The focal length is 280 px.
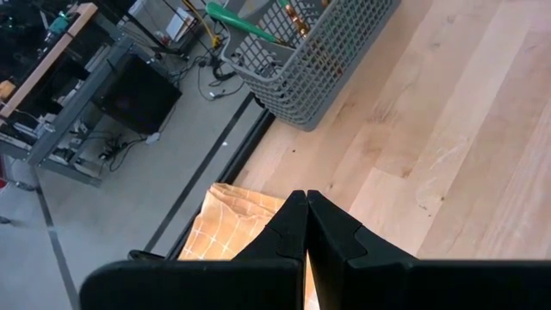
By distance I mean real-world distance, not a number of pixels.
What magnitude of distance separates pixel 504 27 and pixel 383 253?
47.0 centimetres

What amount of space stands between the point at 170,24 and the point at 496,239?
10.184 feet

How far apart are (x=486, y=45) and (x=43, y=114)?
2.850m

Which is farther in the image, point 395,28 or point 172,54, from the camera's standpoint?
point 172,54

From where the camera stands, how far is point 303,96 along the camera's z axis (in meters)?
0.413

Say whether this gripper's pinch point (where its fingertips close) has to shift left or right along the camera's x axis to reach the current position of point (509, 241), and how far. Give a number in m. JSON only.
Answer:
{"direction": "right", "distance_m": 0.219}

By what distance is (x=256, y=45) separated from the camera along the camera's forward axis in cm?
43.2

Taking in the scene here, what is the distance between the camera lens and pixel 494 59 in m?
0.363

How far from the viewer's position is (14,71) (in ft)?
6.832

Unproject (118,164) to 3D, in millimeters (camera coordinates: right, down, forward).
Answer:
(-1360, 60, 2363)

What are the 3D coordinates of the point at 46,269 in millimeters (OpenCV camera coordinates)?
(-1798, 873, 2146)

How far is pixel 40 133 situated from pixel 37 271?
110.6 centimetres

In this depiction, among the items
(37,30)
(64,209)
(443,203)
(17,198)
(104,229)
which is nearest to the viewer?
(443,203)

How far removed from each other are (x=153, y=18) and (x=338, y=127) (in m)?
3.058

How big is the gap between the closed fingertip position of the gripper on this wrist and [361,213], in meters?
0.270

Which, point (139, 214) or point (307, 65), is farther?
point (139, 214)

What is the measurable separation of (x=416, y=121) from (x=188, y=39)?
2.724 meters

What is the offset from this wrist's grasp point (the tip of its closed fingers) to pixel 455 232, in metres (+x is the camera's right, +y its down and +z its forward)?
(0.182, 0.062, 0.188)

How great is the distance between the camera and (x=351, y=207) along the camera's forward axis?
14.45 inches

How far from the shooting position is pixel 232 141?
1787 mm

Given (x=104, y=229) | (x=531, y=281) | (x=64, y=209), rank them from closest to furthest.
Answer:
(x=531, y=281)
(x=104, y=229)
(x=64, y=209)

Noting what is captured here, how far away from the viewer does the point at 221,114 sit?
77.26 inches

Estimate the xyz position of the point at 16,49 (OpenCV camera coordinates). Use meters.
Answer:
(-2.047, -0.850, 2.167)

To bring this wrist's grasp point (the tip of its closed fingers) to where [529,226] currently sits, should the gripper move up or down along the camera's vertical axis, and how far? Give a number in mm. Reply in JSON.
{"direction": "down", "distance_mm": 48}

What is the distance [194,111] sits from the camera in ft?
7.093

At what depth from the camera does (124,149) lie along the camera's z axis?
243.9 cm

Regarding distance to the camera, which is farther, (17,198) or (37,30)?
(17,198)
